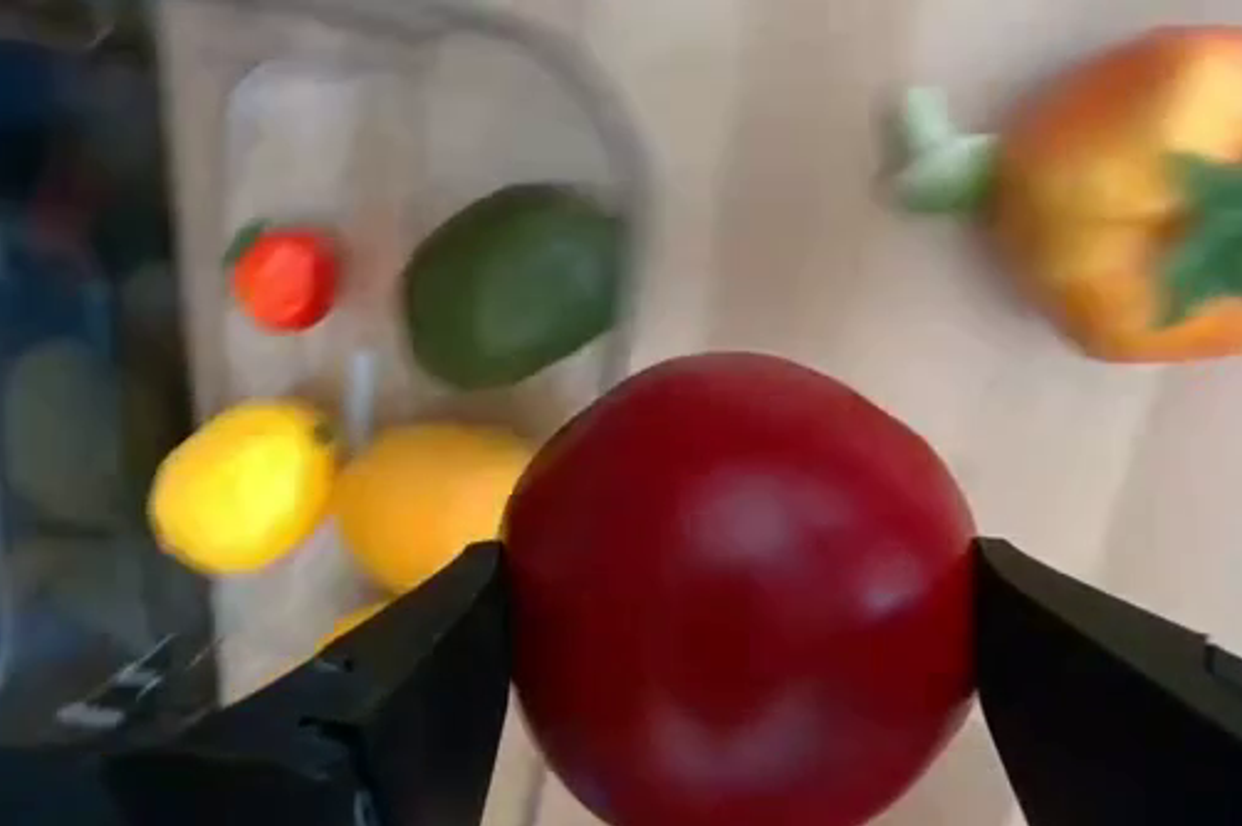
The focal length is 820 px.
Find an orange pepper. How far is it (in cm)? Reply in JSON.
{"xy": [1178, 191], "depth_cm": 17.3}
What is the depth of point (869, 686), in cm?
8.7
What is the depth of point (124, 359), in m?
0.291
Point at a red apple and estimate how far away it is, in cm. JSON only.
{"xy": [740, 594], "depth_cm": 8.6}
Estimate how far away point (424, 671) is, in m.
0.072
